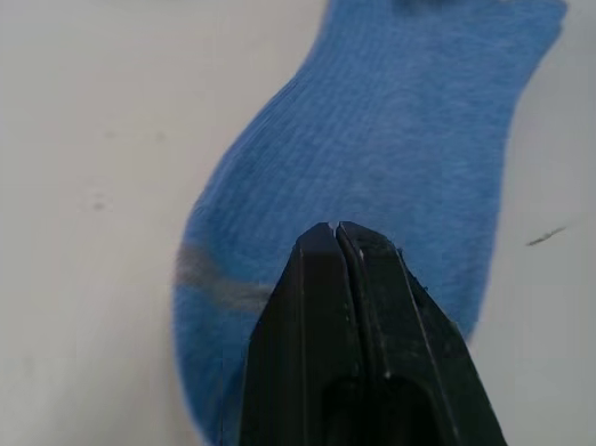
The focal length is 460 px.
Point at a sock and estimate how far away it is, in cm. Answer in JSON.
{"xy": [383, 137], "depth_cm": 14.3}
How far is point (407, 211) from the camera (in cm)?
12.8
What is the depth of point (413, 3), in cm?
19.6
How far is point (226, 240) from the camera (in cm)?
11.6
